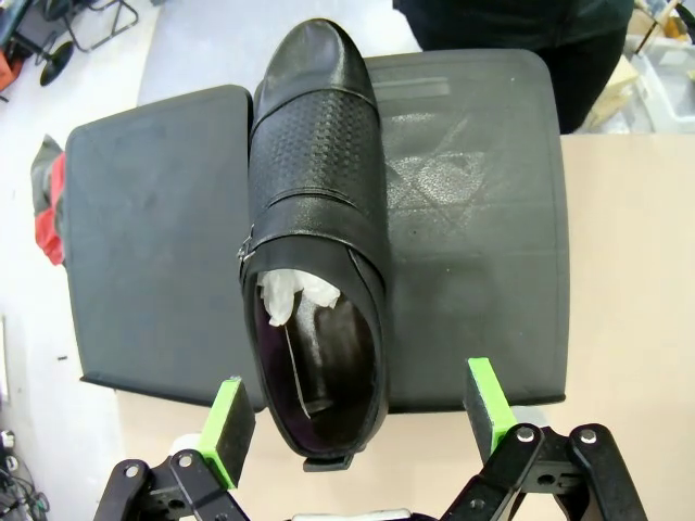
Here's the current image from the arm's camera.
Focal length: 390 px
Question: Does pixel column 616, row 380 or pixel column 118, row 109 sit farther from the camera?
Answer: Pixel column 118, row 109.

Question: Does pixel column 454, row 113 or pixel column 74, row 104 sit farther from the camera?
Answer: Pixel column 74, row 104.

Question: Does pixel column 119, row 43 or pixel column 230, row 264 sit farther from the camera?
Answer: Pixel column 119, row 43.

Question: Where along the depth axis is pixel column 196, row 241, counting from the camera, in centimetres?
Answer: Approximately 28.6 cm.

